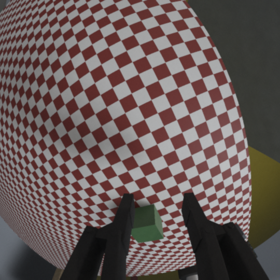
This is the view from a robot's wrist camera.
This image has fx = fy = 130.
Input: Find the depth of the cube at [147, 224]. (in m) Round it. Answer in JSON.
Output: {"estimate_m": 0.13}
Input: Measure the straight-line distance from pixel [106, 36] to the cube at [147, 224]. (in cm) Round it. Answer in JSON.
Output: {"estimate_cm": 22}
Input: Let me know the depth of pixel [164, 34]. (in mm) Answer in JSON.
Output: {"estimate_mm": 108}
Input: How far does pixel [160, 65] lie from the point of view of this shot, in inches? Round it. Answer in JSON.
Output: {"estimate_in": 5}
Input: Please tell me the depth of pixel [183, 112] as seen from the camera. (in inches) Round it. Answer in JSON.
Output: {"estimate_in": 5}
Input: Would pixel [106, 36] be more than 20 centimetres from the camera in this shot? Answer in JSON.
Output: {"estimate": false}
